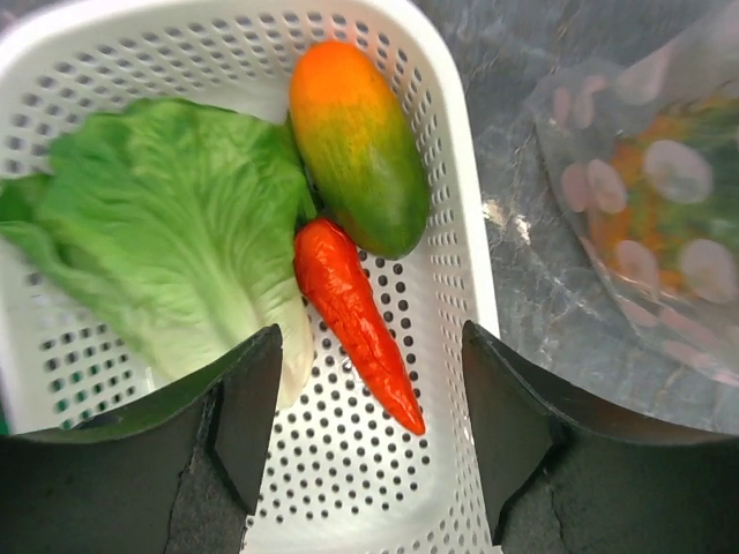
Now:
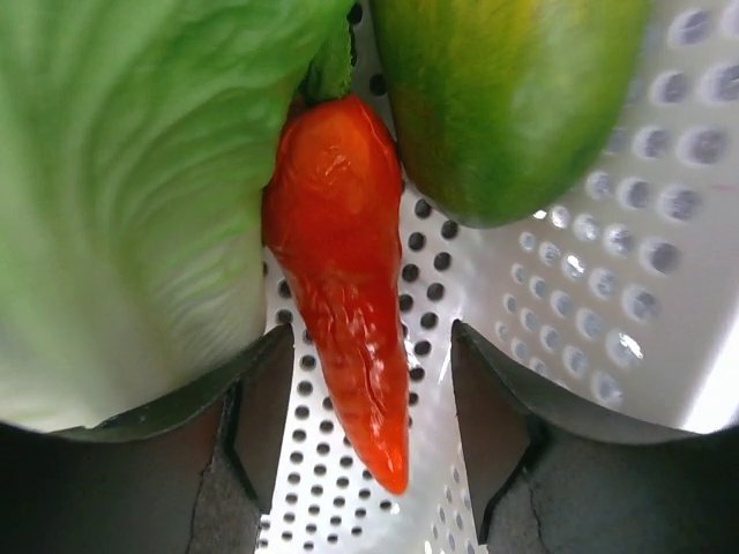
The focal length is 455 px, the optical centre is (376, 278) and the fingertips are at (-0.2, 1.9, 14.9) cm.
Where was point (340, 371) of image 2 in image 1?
[354, 349]
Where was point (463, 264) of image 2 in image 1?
[412, 286]
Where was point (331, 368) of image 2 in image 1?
[349, 348]
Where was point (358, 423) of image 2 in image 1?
[376, 381]
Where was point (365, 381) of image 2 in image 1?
[370, 353]
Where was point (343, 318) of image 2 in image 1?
[347, 319]
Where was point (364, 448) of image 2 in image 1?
[384, 399]
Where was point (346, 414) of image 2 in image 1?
[367, 376]
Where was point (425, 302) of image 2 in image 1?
[399, 313]
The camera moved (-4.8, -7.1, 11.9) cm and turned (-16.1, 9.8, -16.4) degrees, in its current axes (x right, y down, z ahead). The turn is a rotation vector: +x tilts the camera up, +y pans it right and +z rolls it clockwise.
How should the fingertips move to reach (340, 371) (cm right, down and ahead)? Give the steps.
Same point in image 1: (354, 349)
Lens distortion: small
Without the rotation = (354, 349) rotated by (16.1, -9.8, 16.4) degrees = (274, 201)
Parallax in y = 201 - 371 = -170 px
Pixels from centre = 201 - 278 = -77 px
Depth = (focal length * move down - pixels from centre * move ahead) / parallax = (455 * (-7.1) - (-77) * 11.9) / (-170) = (-3230.5 - (-916.3)) / (-170) = -2314.2 / (-170) = 13.6 cm
Right of the camera = (x - centre x) * depth / focal length = (340 - 376) * 13.6 / 455 = -1.1 cm
Down from the camera = (y - centre y) * depth / focal length = (371 - 278) * 13.6 / 455 = 2.8 cm
From the fingertips = (right, down, depth) - fingertips = (-1.1, 2.8, 13.6) - (-0.2, 1.9, 14.9) = (-0.9, 0.9, -1.3) cm
Between the fingers? yes
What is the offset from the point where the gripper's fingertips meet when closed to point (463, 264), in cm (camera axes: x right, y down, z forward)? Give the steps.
Same point in image 1: (412, 286)
Lens distortion: small
Without the rotation = (412, 286) rotated by (16.1, -9.8, 16.4) degrees = (349, 156)
Parallax in x = 349 - 463 = -114 px
Pixels from centre = 349 - 376 = -27 px
Depth = (focal length * move right - pixels from centre * move ahead) / parallax = (455 * (-4.8) - (-27) * 11.9) / (-114) = (-2184 - (-321.3)) / (-114) = -1862.7 / (-114) = 16.3 cm
Right of the camera = (x - centre x) * depth / focal length = (463 - 376) * 16.3 / 455 = 3.1 cm
Down from the camera = (y - centre y) * depth / focal length = (264 - 278) * 16.3 / 455 = -0.5 cm
From the fingertips = (right, down, depth) - fingertips = (3.1, -0.5, 16.3) - (-0.2, 1.9, 14.9) = (3.3, -2.4, 1.4) cm
Between the fingers? no
